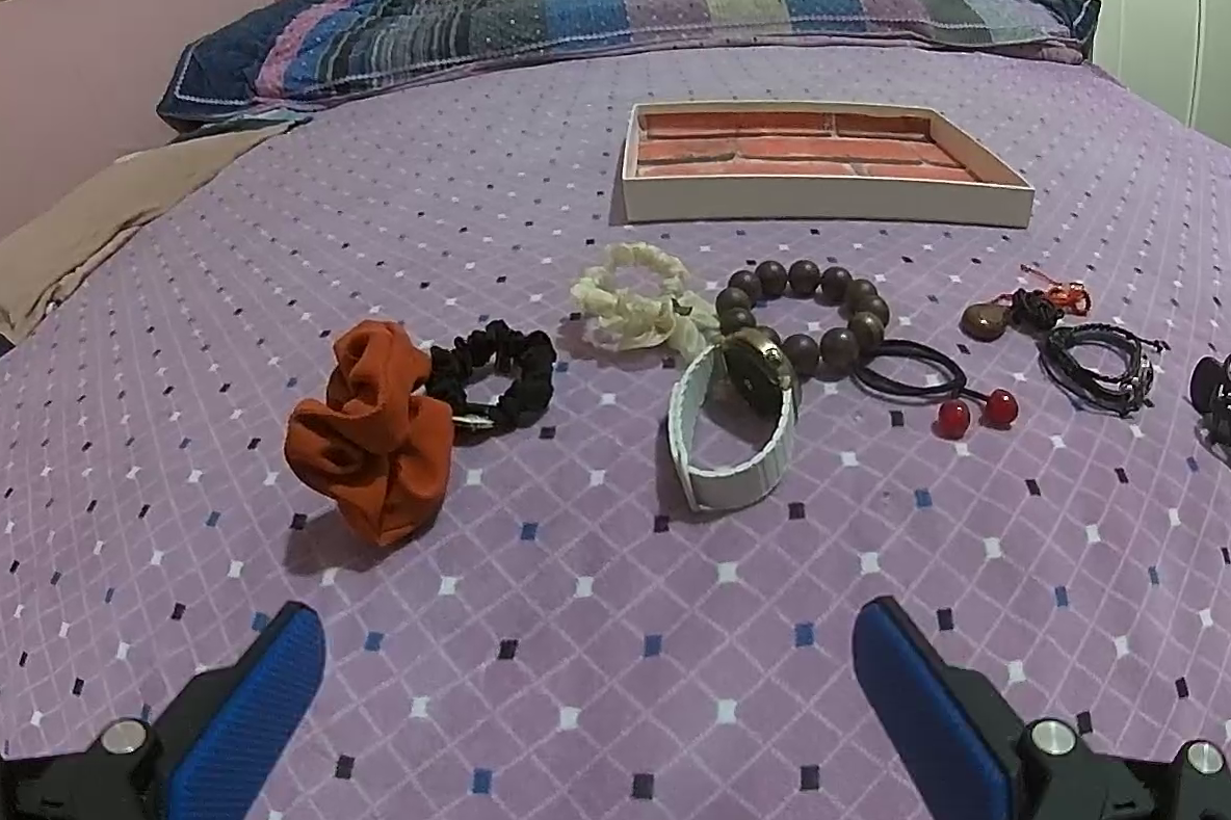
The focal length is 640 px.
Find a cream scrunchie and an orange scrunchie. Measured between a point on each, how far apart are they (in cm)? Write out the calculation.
Cream scrunchie: at (621, 320), depth ≈ 32.5 cm
Orange scrunchie: at (372, 447), depth ≈ 22.5 cm
Gap across the image ≈ 11.3 cm
Depth gap = 32.5 - 22.5 = 10.0 cm
Straight-line distance = √(gap across the image² + depth gap²) = √(11.3² + 10.0²) = 15.1 cm
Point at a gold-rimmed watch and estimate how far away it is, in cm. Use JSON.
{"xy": [753, 363], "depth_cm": 26.0}
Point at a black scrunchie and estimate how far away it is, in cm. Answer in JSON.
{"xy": [488, 348], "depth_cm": 31.5}
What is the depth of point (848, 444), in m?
0.26
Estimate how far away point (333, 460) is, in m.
0.22
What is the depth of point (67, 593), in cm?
24.4
